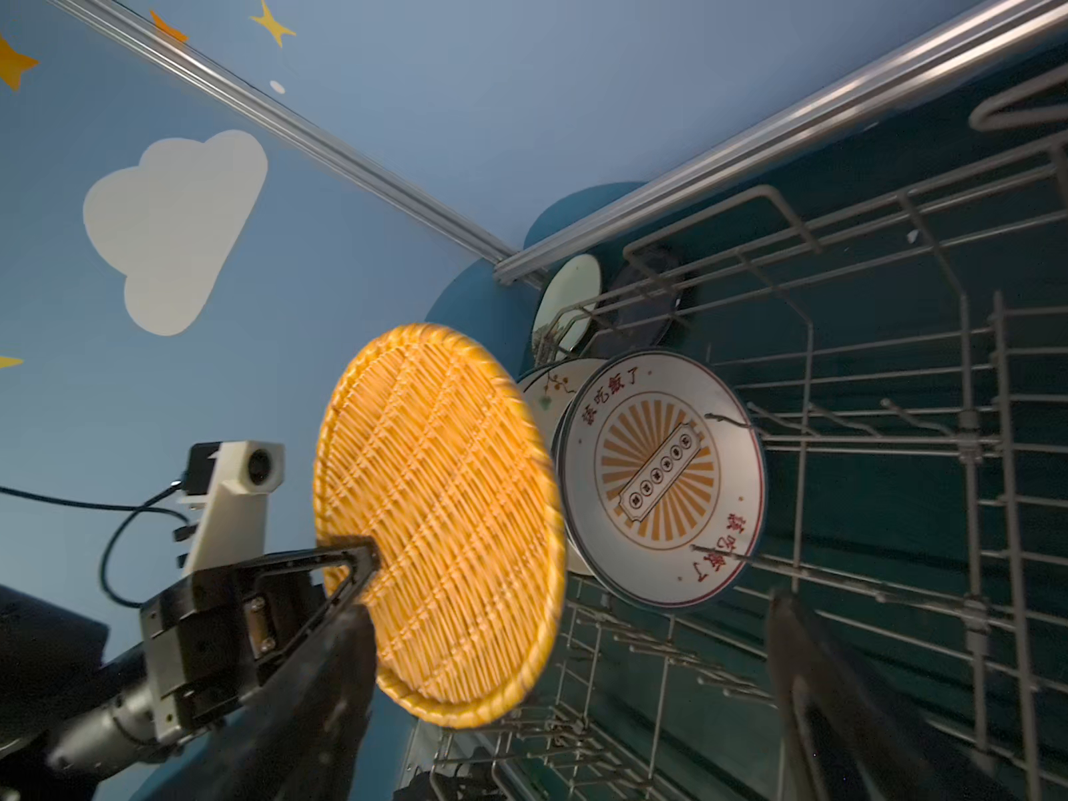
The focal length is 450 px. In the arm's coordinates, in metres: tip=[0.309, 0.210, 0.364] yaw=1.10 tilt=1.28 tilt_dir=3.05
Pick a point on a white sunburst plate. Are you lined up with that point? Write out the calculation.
White sunburst plate: pixel (659, 478)
Going straight down, the gripper lands at: (982, 680)
Gap right in the image ~ -0.140 m
Gap up in the image ~ 0.140 m
Image right, in the arm's axes = (cos(yaw), sin(yaw)) = (cos(1.10), sin(1.10)) = (0.454, 0.891)
Image up, in the arm's axes = (-sin(yaw), cos(yaw)) = (-0.891, 0.454)
Move = gap right * image right + gap up * image up = -0.140 * (0.454, 0.891) + 0.140 * (-0.891, 0.454) = (-0.188, -0.061) m
Target = tip + move = (0.309, 0.210) + (-0.188, -0.061) = (0.121, 0.149) m
Distance to move = sqrt((-0.188)**2 + (-0.061)**2) = 0.198 m
Lined up (within 0.02 m)? 0.198 >= 0.02, so no
